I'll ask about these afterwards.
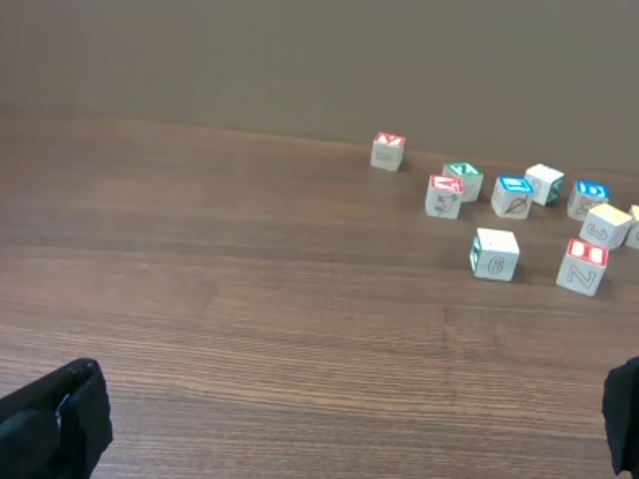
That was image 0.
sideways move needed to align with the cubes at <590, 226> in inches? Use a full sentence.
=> The off-center distance of the cubes at <590, 226> from the gripper centerline is 8.2 inches right.
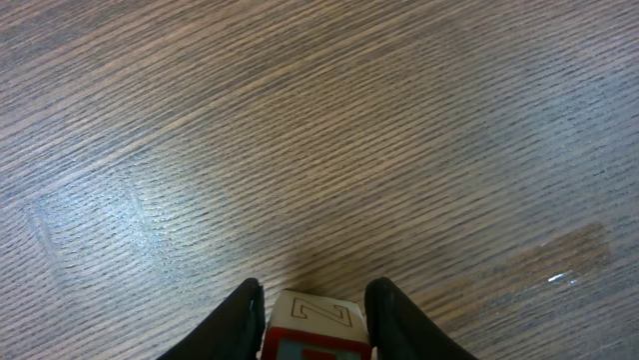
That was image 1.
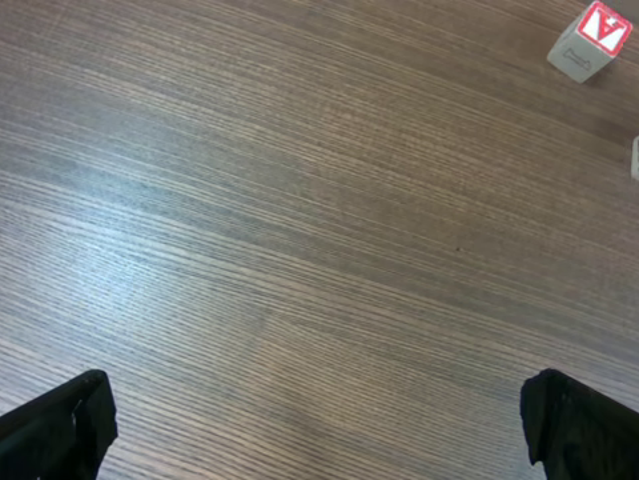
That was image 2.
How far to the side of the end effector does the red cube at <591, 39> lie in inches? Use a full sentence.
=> To be in line with the red cube at <591, 39>, the fingertips should slide 6.5 inches right.
